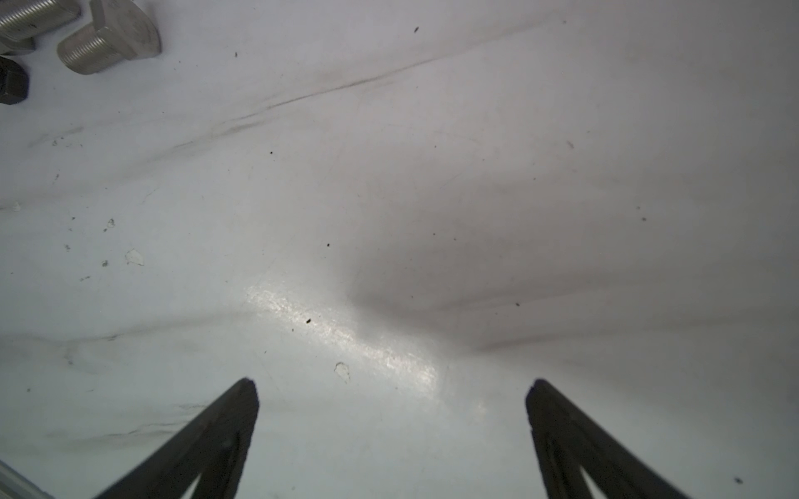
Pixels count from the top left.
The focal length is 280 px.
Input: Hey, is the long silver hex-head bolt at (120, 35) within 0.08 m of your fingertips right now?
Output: No
